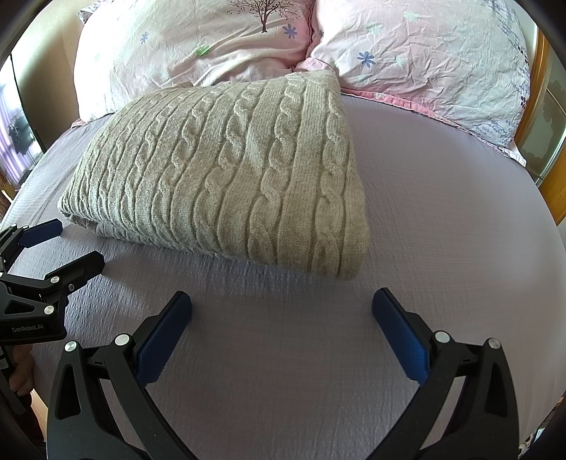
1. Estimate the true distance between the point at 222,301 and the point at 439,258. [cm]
13.9 centimeters
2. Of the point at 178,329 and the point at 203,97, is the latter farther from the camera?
yes
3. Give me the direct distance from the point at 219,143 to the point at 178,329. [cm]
9.6 centimeters
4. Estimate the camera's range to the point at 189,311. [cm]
10.1 centimeters
